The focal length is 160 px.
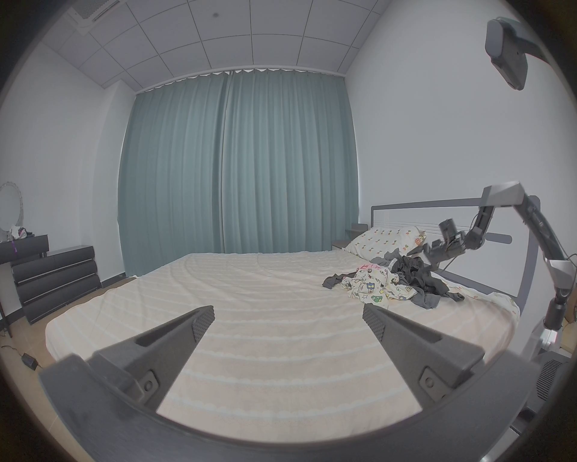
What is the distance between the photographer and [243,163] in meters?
1.692

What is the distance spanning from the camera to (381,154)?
4.362 ft

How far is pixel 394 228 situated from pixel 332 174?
3.267ft

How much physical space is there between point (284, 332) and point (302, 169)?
5.594ft

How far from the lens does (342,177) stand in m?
1.847

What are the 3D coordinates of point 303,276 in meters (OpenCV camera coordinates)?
(0.091, 0.269, 0.889)

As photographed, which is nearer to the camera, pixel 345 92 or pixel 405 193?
pixel 405 193

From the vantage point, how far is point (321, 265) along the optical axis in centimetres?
110.0

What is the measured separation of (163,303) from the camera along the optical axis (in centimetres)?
54.4

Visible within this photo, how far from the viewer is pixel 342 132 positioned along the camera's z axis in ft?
5.841

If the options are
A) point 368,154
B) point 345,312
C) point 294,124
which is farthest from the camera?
point 294,124

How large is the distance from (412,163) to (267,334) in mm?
1436

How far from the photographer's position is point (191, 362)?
28.3 cm

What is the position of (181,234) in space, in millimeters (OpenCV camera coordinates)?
(-1298, 44, 1682)

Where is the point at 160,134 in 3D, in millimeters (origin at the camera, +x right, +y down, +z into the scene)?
(-1696, -1281, 1516)

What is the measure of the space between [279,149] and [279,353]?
1.890m

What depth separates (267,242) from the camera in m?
1.803

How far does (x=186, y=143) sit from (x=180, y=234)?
1139 millimetres

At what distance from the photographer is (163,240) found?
166.3 centimetres

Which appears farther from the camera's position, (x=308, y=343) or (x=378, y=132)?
(x=378, y=132)

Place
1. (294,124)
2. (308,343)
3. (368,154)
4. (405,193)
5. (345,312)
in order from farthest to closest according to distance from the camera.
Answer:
(294,124) > (368,154) > (405,193) > (345,312) > (308,343)

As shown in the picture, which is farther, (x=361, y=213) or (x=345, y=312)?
(x=361, y=213)

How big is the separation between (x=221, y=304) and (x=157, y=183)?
1926 millimetres
